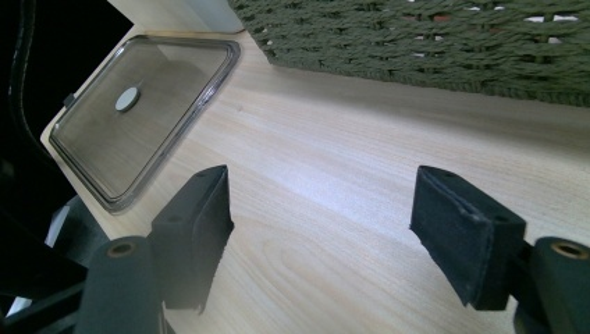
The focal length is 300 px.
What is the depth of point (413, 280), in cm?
13.2
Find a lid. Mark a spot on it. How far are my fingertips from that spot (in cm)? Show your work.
Where the fingertips would meet: at (318, 183), depth: about 11.2 cm
Lid: at (117, 130), depth: about 34.8 cm
Ahead = object depth - fingertip depth = 34.8 - 11.2 = 23.6 cm
Right of the fingertips: about -21.3 cm
Down from the fingertips: about -4.8 cm
Distance = sqrt(ahead^2 + right^2 + down^2) = sqrt(23.6^2 + (-21.3)^2 + (-4.8)^2) = 32.2 cm
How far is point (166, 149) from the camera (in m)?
0.275
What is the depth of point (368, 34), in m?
0.168
